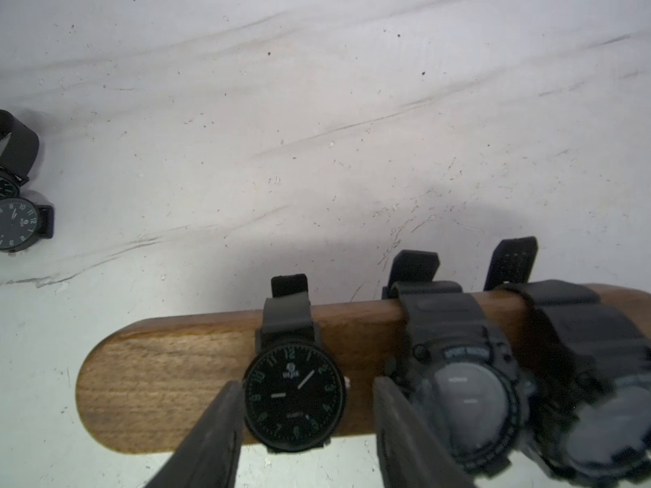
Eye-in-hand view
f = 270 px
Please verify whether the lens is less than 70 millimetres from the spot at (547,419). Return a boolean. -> False
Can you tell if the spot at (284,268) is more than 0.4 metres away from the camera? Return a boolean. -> False
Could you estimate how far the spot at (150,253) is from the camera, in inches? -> 7.9 inches
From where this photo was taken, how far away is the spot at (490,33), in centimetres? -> 26.1 centimetres
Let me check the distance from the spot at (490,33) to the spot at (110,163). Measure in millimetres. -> 357 millimetres
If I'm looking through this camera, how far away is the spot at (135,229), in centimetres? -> 20.5 centimetres
